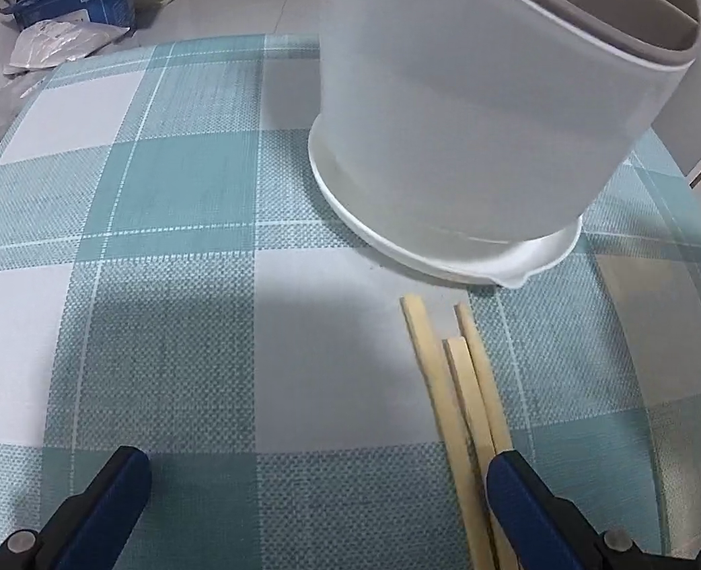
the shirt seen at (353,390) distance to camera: Can't see any shirt.
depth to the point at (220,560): 9.5 centimetres.
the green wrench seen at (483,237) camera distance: Not found.
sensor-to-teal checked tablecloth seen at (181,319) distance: 13.3 centimetres.
